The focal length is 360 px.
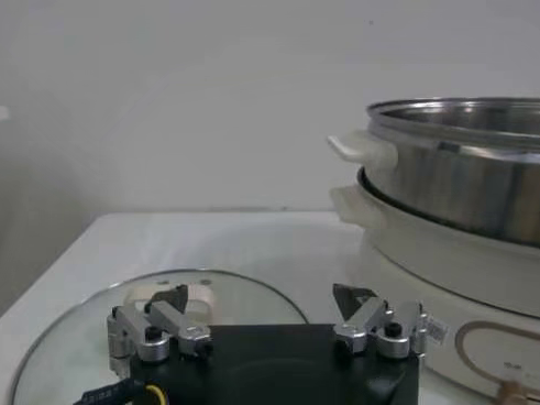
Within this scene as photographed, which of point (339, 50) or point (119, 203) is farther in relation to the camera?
point (119, 203)

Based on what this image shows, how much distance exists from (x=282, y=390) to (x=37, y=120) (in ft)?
2.218

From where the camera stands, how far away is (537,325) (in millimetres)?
274

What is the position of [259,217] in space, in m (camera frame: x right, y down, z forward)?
(-0.022, 0.028, 0.674)

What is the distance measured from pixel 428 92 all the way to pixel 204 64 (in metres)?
0.388

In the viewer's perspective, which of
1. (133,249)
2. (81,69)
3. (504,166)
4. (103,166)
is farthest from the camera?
(103,166)

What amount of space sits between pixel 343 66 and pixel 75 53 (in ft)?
1.490

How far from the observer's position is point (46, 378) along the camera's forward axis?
31.9 cm

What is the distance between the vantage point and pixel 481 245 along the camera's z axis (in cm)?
27.0

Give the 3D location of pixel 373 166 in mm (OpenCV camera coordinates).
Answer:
(89, -31, 319)

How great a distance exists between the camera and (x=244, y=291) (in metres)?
0.448

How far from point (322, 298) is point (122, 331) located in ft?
0.984

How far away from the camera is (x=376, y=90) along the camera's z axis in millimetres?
636

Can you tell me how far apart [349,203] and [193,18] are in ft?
1.378

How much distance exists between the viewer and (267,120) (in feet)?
2.117

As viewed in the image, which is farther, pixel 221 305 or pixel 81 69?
pixel 81 69

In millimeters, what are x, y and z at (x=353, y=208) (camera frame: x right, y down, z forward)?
(80, 6, 355)

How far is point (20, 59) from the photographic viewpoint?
58.5 centimetres

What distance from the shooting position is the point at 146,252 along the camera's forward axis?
542 millimetres

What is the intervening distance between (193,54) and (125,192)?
0.284 meters

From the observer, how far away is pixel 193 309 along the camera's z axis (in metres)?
0.321

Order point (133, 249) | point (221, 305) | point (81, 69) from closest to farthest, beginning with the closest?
point (221, 305) → point (133, 249) → point (81, 69)
